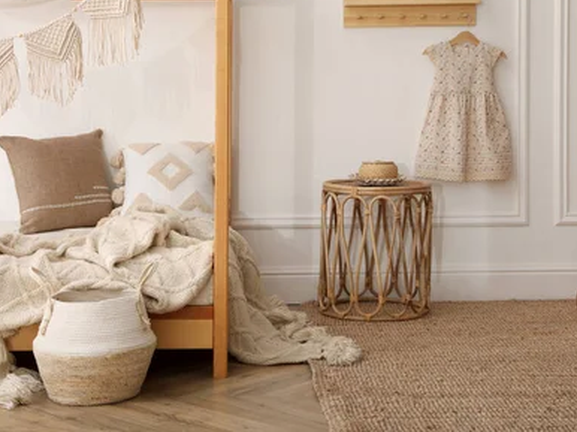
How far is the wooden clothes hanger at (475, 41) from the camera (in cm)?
436.3
